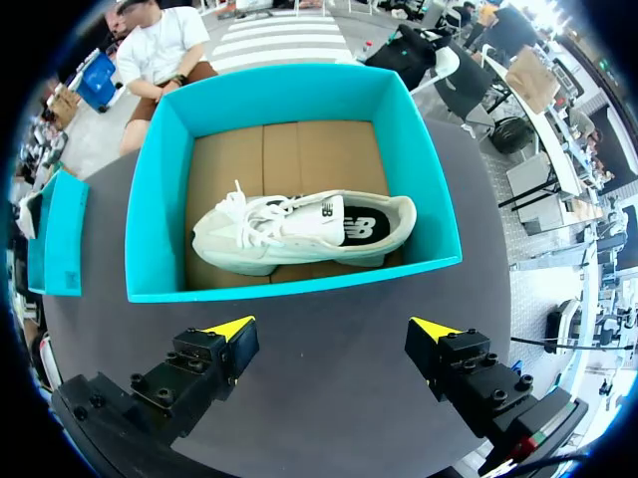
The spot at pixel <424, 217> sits 25.9cm from the camera.
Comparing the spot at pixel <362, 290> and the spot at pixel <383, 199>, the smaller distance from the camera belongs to the spot at pixel <383, 199>.
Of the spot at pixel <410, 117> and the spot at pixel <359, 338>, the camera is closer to the spot at pixel <410, 117>.
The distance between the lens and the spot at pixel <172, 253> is 24.3cm.
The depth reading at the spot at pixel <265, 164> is 32.0cm.
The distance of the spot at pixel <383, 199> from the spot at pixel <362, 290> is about 14.6cm.
